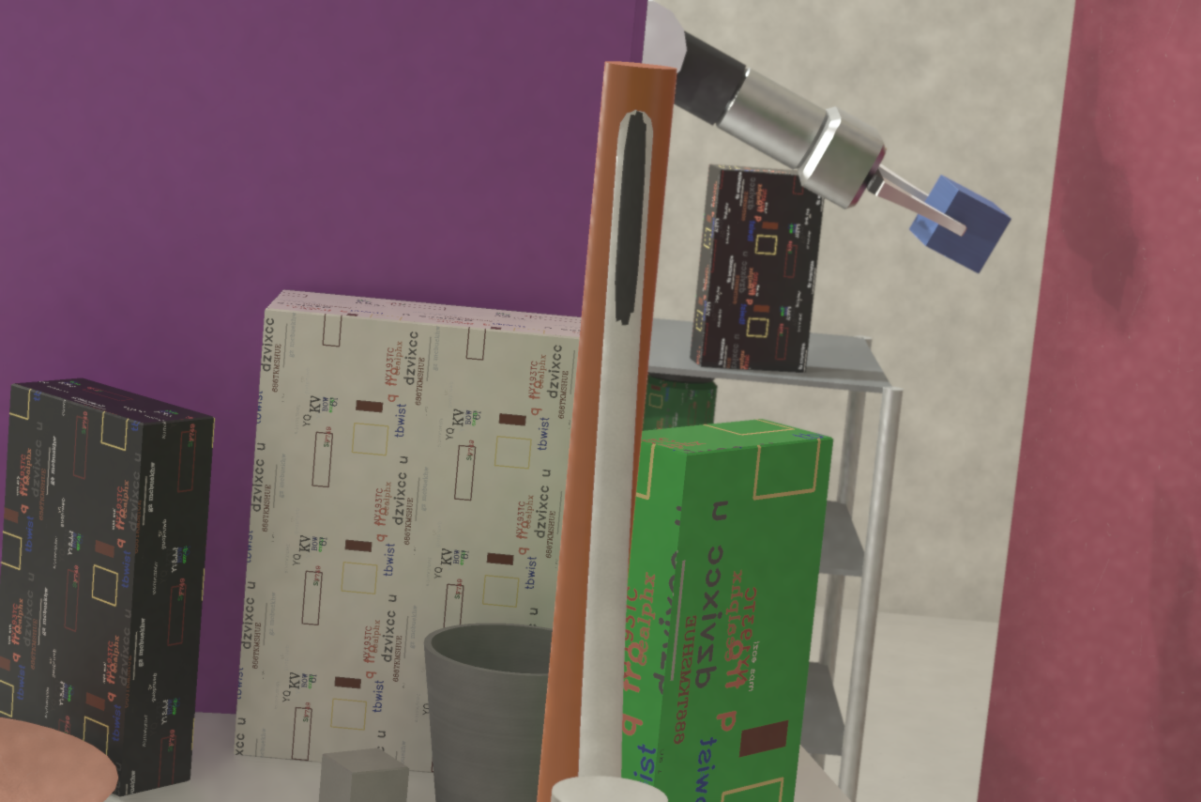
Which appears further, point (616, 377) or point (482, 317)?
point (482, 317)

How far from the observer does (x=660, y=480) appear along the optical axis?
103.1 centimetres

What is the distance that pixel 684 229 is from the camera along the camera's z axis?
4636mm

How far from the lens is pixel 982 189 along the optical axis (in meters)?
4.620

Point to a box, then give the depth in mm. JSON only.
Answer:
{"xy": [393, 509], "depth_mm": 1167}

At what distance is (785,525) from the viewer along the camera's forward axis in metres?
1.071

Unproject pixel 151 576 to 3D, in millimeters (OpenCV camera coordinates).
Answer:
(-187, 73, 1110)

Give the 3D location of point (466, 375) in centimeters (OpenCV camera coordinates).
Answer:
(-5.8, -1.1, 115.6)

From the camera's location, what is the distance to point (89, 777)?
109.1cm

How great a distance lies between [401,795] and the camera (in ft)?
3.646

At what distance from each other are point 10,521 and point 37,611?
41 mm

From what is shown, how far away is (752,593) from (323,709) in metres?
0.228

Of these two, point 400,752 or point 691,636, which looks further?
point 400,752

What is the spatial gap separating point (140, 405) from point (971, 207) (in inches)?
30.34

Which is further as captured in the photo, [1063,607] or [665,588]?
[1063,607]

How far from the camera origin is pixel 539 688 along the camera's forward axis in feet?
3.565

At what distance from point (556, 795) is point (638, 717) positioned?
0.473 metres

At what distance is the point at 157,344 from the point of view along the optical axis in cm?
121.0
